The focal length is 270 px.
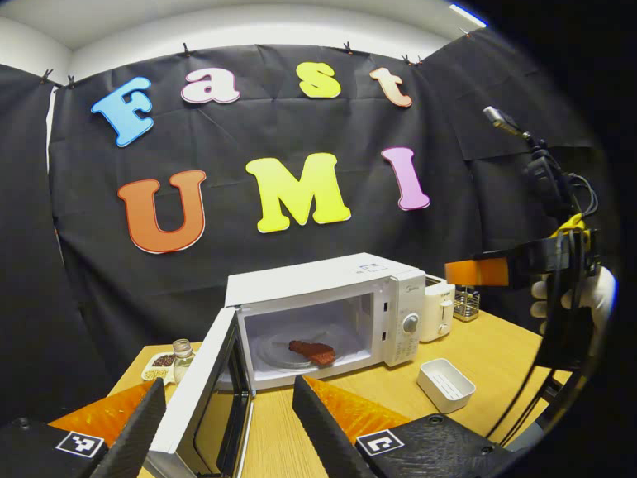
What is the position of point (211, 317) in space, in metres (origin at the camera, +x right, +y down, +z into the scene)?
(-0.347, 0.295, 0.782)

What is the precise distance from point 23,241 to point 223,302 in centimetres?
70.1

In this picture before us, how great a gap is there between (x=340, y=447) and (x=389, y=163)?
1.101 metres

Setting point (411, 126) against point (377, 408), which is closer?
point (377, 408)

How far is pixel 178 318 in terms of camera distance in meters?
0.737

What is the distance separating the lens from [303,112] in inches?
36.80

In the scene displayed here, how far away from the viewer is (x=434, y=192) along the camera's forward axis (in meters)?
1.077

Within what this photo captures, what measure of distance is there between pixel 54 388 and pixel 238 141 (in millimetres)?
1141

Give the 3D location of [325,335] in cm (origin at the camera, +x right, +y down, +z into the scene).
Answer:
(3.0, 26.9, 62.6)

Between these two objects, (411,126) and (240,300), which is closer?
(240,300)

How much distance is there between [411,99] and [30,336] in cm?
179.4

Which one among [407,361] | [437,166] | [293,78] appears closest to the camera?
[407,361]

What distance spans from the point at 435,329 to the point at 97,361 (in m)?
1.068

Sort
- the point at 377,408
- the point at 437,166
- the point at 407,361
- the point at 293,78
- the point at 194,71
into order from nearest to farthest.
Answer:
1. the point at 377,408
2. the point at 407,361
3. the point at 194,71
4. the point at 293,78
5. the point at 437,166

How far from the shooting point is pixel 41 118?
43.7 centimetres

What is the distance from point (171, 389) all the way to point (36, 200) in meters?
0.766

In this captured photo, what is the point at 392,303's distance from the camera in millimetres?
505

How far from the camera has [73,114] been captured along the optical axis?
564mm

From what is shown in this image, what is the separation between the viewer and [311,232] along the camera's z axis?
3.058ft

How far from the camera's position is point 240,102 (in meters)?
0.852

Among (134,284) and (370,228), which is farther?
(370,228)

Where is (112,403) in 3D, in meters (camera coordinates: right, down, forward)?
(-0.088, 0.087, 0.071)

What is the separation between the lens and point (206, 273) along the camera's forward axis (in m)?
0.789
